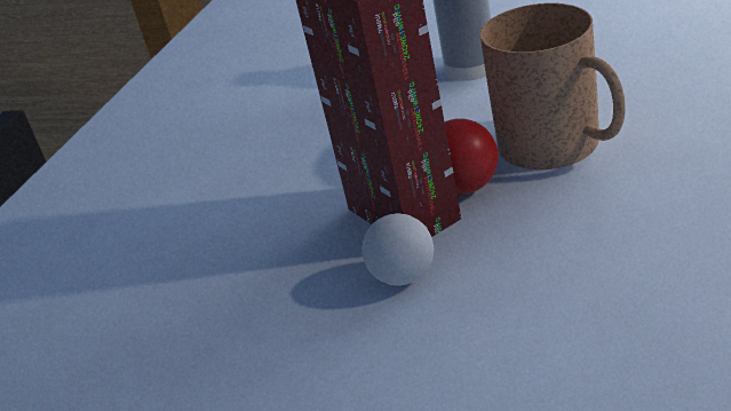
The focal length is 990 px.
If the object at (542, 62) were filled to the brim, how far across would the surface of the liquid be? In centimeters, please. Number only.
9.4
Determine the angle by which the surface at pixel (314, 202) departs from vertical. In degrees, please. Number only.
90
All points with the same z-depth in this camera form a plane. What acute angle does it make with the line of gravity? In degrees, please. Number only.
33
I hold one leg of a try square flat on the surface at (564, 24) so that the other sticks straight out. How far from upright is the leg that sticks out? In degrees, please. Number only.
90
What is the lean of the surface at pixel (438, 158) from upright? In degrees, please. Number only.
0
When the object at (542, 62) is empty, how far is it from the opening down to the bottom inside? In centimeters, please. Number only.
11.4
